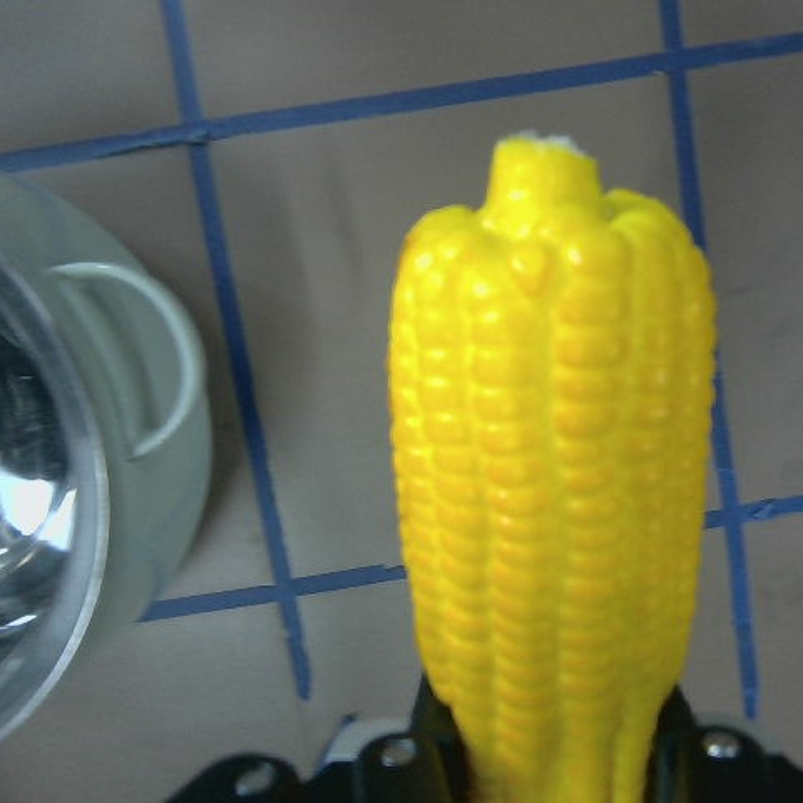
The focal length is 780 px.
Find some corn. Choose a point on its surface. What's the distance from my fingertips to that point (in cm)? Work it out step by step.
Where the fingertips would meet: pixel (541, 683), depth ~ 16.0 cm
Corn: pixel (552, 352), depth ~ 9.3 cm
Ahead = object depth - fingertip depth = 9.3 - 16.0 = -6.7 cm
Right of the fingertips ~ -0.4 cm
Down from the fingertips ~ -6.4 cm
Total distance = sqrt(ahead**2 + right**2 + down**2) = sqrt((-6.7)**2 + (-0.4)**2 + (-6.4)**2) = 9.3 cm
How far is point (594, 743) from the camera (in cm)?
11.5
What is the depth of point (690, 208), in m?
0.398
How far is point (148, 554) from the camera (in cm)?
31.1
